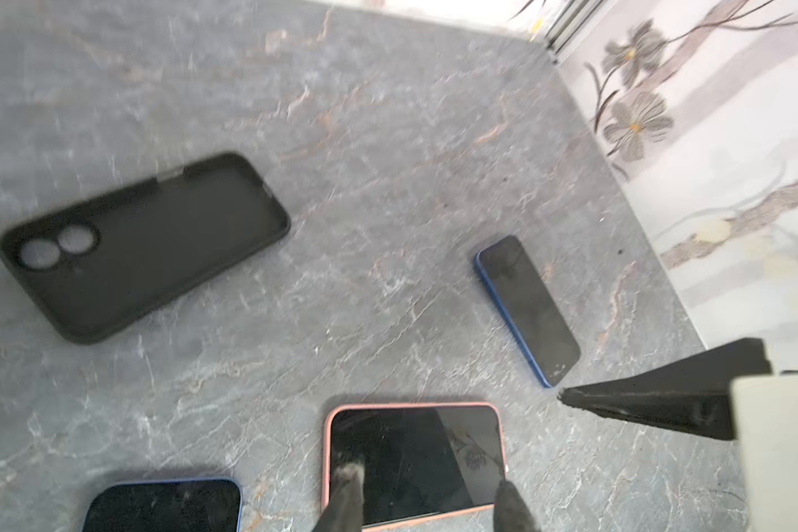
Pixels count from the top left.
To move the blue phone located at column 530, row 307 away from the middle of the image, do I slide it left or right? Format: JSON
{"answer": "right"}
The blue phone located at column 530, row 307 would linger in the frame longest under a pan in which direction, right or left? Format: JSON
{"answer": "right"}
